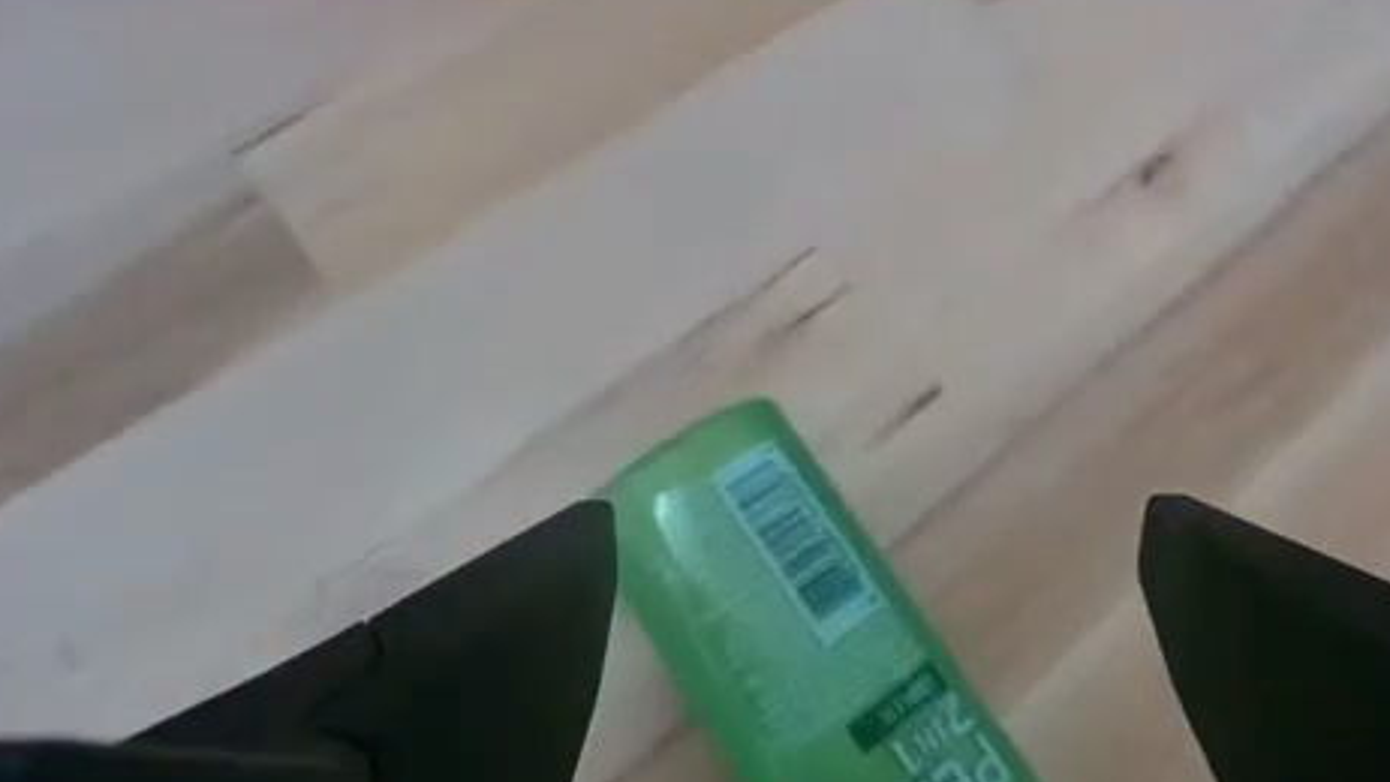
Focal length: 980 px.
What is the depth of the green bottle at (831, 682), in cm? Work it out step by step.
Real size ≈ 3.6 cm
Opposite edges: (725, 754), (925, 621)
Size in the image = √((925 − 725)² + (754 − 621)²) = 240 px
Depth = focal length × real size / size in the image = 980 × 3.6 / 240 = 14.7 cm
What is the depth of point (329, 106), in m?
0.194
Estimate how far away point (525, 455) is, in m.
0.174
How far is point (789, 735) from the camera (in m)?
0.140
